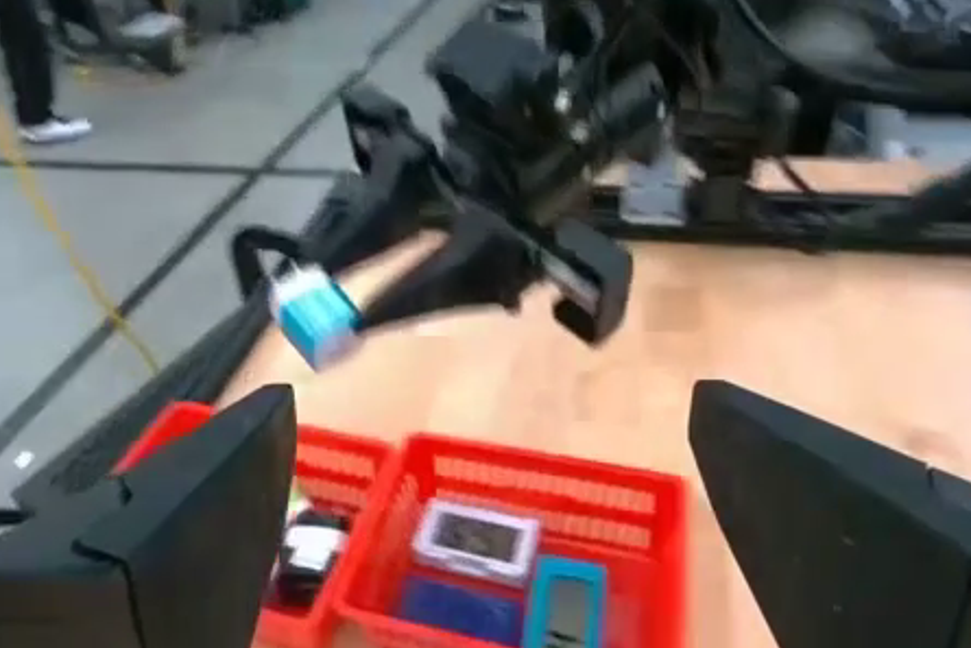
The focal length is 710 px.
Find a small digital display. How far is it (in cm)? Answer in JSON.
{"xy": [470, 535], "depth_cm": 39.0}
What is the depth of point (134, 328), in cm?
203.4
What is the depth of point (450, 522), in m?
0.40
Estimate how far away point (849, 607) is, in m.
0.07
